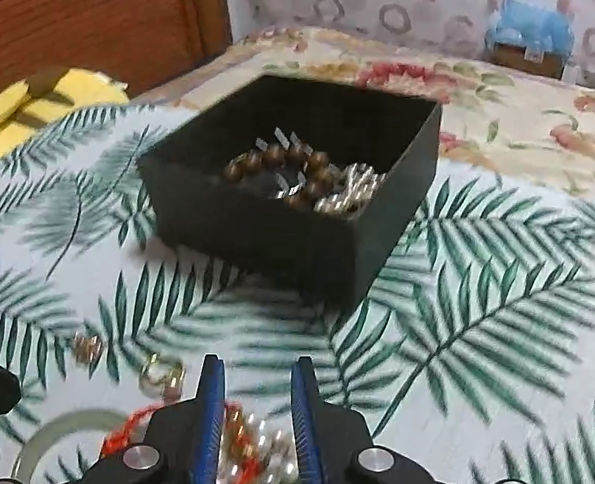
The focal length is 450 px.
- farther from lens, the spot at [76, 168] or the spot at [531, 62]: the spot at [531, 62]
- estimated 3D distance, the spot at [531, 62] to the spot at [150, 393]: 1823 millimetres
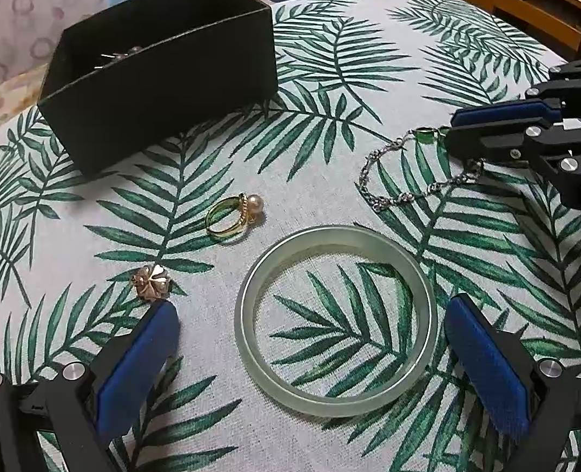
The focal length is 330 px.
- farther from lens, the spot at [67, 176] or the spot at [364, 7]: the spot at [364, 7]
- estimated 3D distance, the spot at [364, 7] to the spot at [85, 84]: 264 millimetres
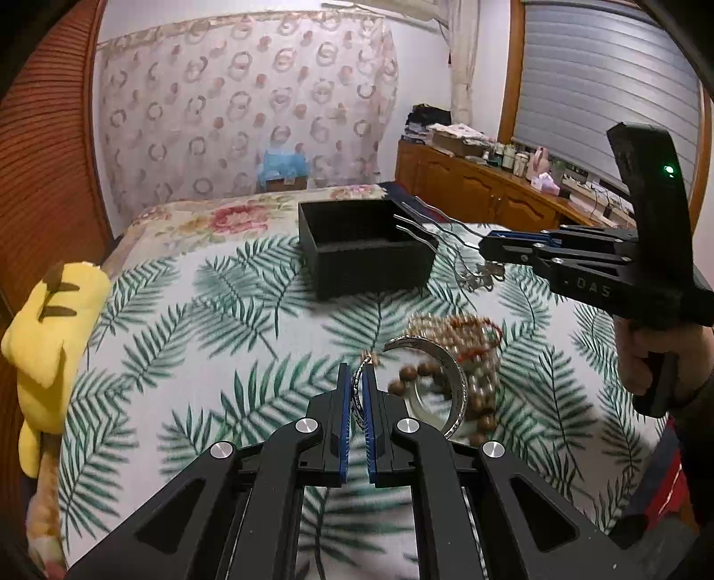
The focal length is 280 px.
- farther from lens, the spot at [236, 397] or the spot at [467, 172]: the spot at [467, 172]
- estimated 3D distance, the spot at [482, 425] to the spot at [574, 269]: 125 millimetres
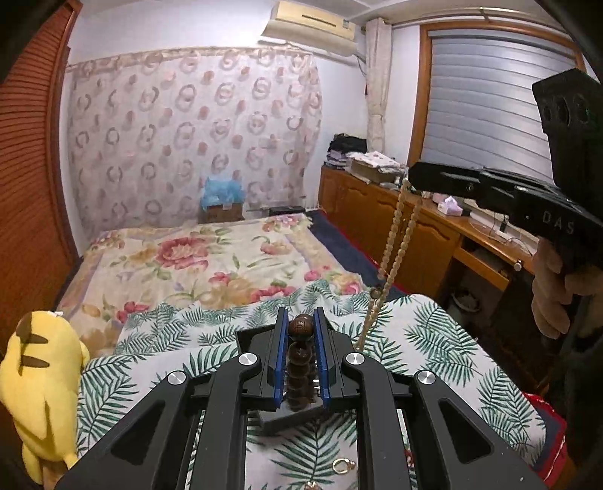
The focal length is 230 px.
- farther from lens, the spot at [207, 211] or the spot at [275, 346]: the spot at [207, 211]
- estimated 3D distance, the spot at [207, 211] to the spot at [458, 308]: 2007 millimetres
